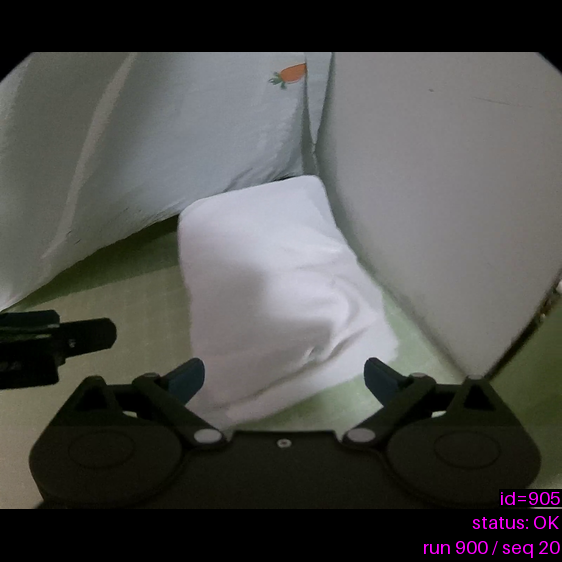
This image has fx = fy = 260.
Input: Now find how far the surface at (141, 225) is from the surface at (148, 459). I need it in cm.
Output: 41.5
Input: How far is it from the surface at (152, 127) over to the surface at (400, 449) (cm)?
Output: 40.4
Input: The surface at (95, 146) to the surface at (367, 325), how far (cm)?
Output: 46.8
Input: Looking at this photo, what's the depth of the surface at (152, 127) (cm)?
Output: 26.8
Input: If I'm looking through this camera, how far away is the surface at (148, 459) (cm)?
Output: 4.2
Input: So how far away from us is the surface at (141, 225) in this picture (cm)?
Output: 36.8
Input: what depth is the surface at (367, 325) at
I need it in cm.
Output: 35.2
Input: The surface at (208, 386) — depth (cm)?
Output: 29.8
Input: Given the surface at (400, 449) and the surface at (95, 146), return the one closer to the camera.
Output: surface at (400, 449)
